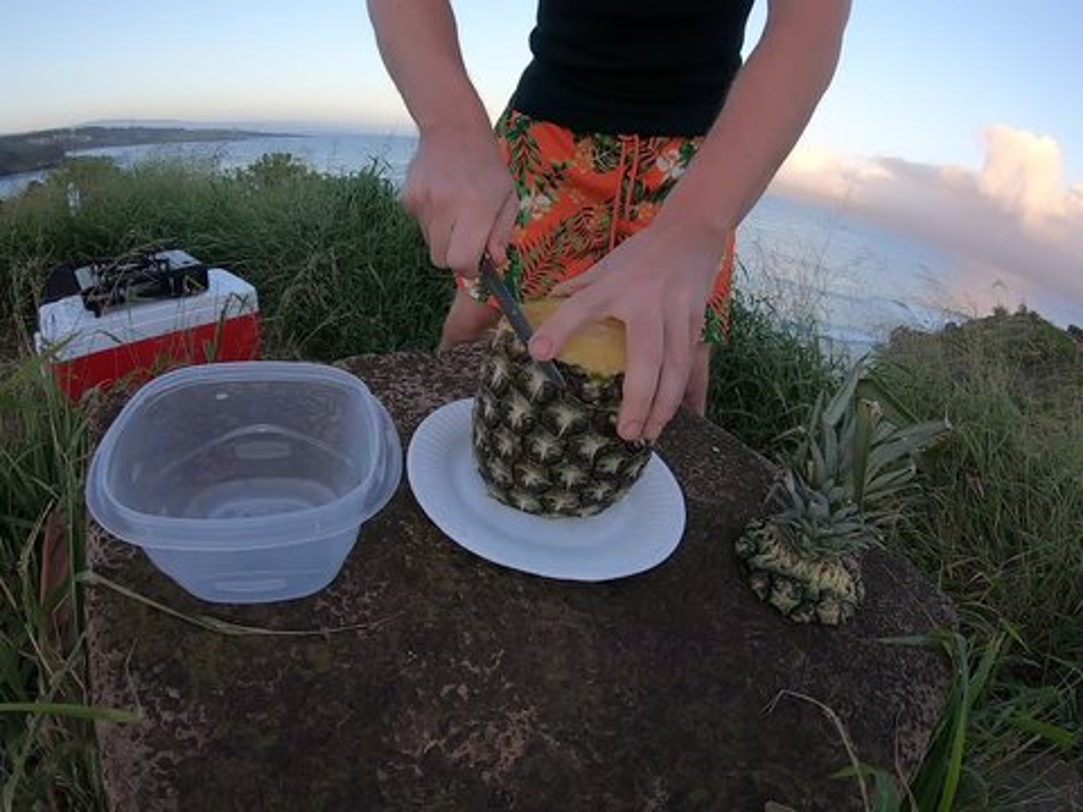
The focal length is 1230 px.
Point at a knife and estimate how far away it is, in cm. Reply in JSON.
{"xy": [515, 316], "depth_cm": 88.3}
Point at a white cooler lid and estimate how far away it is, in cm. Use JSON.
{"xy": [141, 316], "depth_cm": 161.5}
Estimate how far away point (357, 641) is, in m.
0.925
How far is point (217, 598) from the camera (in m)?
0.913
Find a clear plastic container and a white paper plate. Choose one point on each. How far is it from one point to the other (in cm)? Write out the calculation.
Clear plastic container: pixel (247, 477), depth ≈ 100.4 cm
White paper plate: pixel (538, 535), depth ≈ 97.1 cm
Gap in the image plane ≈ 24.1 cm
Depth gap = 100.4 - 97.1 = 3.3 cm
Distance = √(gap in the image plane² + depth gap²) = √(24.1² + 3.3²) = 24.3 cm
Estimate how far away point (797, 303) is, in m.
2.131
